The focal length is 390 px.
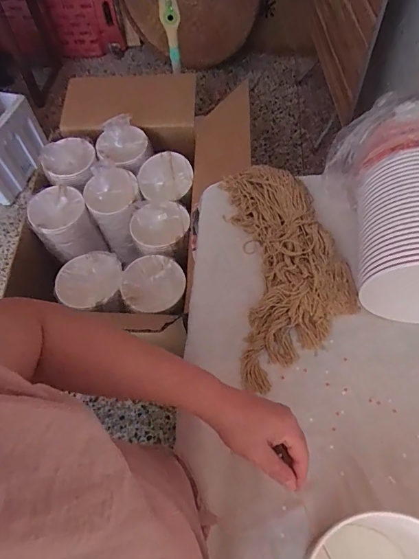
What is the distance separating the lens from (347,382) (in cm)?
54.6

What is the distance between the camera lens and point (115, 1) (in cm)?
205.6

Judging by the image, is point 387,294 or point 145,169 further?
point 145,169

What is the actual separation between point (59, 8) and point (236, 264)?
2.35 metres

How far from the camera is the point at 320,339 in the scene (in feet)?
1.89

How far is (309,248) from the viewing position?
603 millimetres

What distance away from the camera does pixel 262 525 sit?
1.554ft

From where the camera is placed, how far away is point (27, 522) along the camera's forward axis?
180mm

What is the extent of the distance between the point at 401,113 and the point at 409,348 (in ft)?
1.17

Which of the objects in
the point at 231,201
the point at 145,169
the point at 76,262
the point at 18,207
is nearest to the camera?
the point at 231,201

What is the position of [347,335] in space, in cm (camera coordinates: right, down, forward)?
(20.5, 8.3, 57.9)

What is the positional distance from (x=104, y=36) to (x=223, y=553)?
2.76 m

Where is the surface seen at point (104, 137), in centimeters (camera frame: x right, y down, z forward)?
(-33.8, -45.8, 126.4)

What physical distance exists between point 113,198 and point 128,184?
7.5cm

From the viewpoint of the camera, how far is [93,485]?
22.1 cm

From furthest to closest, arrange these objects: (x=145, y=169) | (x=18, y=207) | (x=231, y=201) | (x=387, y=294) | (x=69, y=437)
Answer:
(x=18, y=207)
(x=145, y=169)
(x=231, y=201)
(x=387, y=294)
(x=69, y=437)

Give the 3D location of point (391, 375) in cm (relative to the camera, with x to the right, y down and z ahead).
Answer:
(25.5, 13.5, 54.7)

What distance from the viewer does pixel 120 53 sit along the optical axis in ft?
8.29

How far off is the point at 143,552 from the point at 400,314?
463mm

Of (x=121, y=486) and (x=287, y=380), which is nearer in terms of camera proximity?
(x=121, y=486)

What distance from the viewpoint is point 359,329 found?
0.58 metres

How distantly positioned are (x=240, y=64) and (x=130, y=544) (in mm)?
2500

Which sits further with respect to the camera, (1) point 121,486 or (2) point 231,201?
(2) point 231,201
